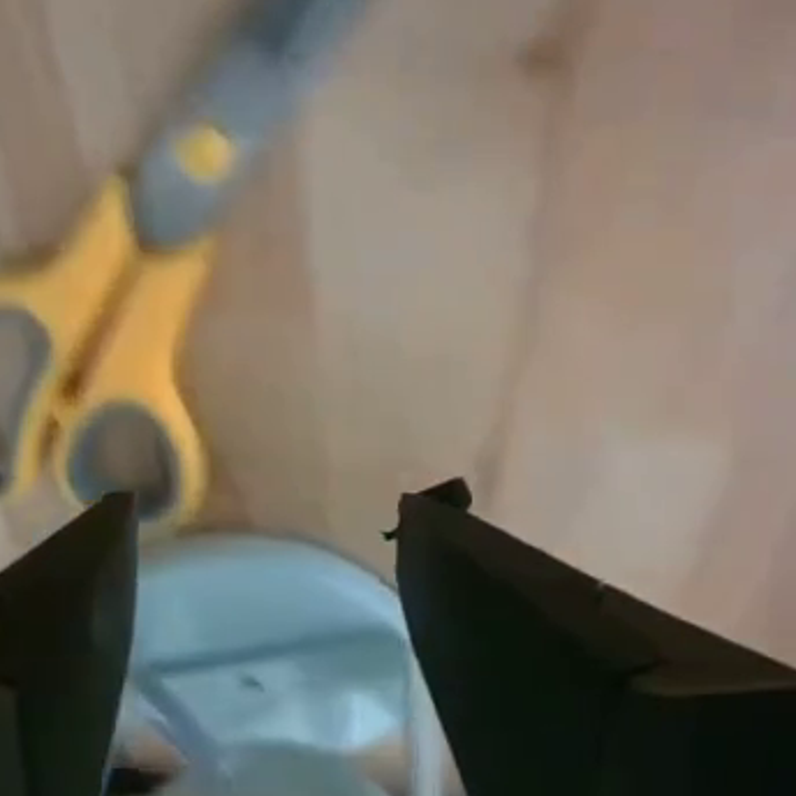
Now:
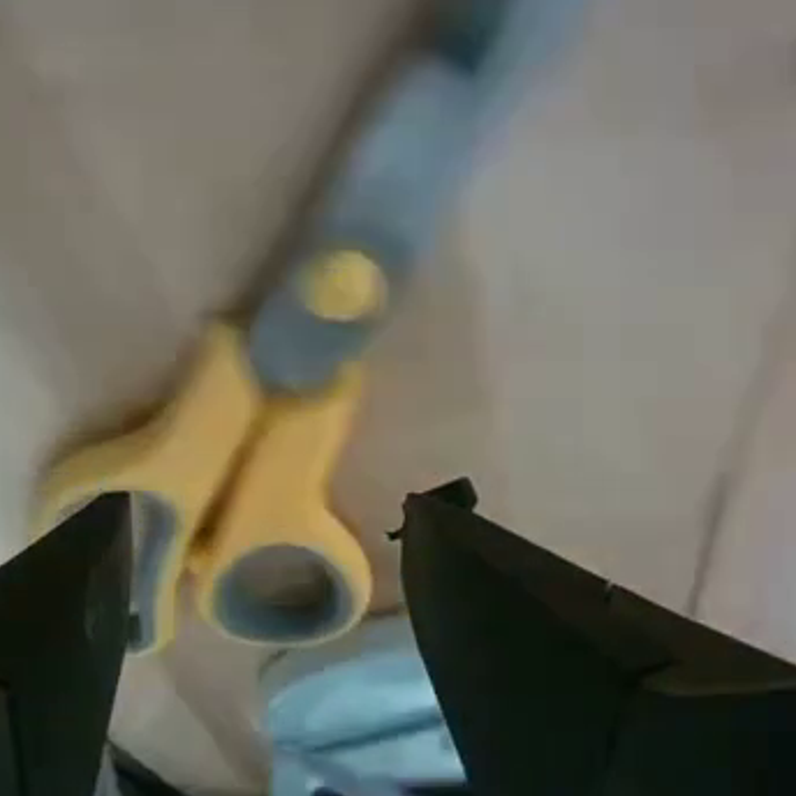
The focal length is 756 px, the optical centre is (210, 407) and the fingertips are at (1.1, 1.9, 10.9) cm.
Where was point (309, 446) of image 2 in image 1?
[166, 309]
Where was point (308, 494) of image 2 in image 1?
[160, 357]
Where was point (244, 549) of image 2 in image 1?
[101, 408]
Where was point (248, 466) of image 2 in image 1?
[121, 313]
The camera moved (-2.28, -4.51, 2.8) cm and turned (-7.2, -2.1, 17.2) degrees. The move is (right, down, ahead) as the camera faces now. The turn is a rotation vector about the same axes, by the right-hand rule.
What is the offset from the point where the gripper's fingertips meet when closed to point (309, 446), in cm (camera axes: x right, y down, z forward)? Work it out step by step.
In image 1: (166, 309)
Lens distortion: small
With the camera's turn undone = (166, 309) rotated by (7.2, 2.1, -17.2) degrees = (151, 226)
Shift in y = 226 - 446 = -220 px
Pixels from centre = 226 - 407 = -181 px
Depth = (focal length * move down - pixels from centre * move ahead) / shift = (756 * (-4.51) - (-181) * 2.8) / (-220) = (-3409.56 - (-506.8)) / (-220) = -2902.76 / (-220) = 13.2 cm
Right of the camera = (x - centre x) * depth / focal length = (309 - 210) * 13.2 / 756 = 1.7 cm
Down from the camera = (y - centre y) * depth / focal length = (446 - 407) * 13.2 / 756 = 0.7 cm
From the fingertips = (right, down, depth) - fingertips = (1.7, 0.7, 13.2) - (1.1, 1.9, 10.9) = (0.6, -1.2, 2.3) cm
Would the fingertips close on that exact spot? no
